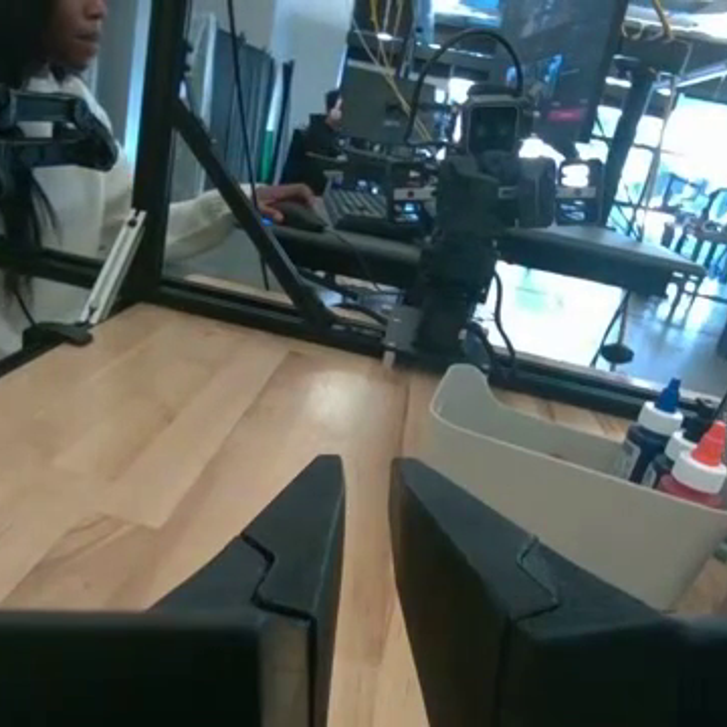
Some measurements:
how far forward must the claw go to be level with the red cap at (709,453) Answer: 0.248m.
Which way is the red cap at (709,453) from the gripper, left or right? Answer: Right.
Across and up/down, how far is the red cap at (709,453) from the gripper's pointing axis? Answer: Right 0.222m, then down 0.128m.
